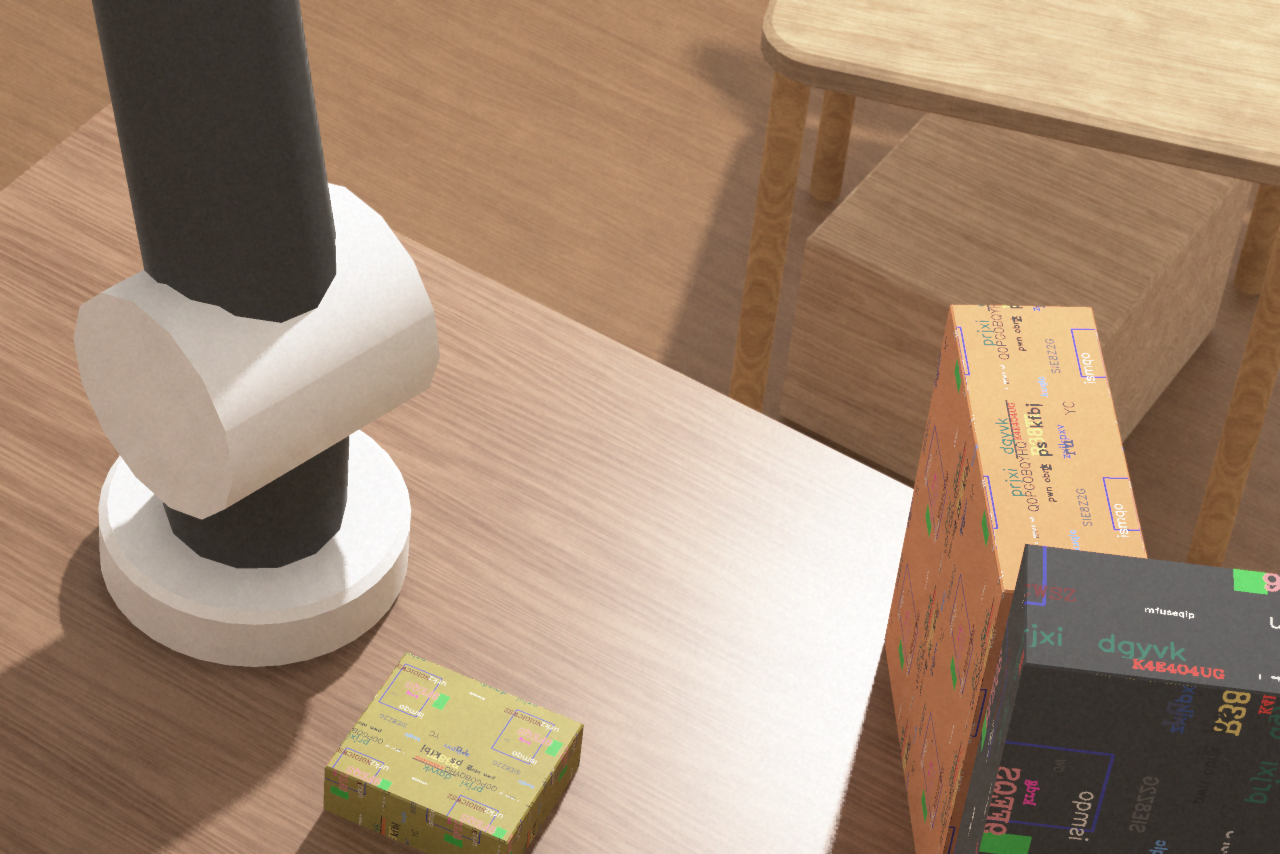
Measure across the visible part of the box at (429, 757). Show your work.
Real size ≈ 8.8 cm
Opposite edges: (354, 727), (552, 807)
Size in pixels = √((552 - 354)² + (807 - 727)²) = 214 px
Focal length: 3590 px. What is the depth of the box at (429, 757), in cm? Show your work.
Distance from the camera = focal length × real size / size in pixels = 3590 × 8.8 / 214 = 147.6 cm
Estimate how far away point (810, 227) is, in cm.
314.3
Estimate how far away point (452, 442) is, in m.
1.655
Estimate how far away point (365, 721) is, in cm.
149.4
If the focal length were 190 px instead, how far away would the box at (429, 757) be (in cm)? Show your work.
Distance from the camera = focal length × real size / size in pixels = 190 × 8.8 / 214 = 7.8 cm
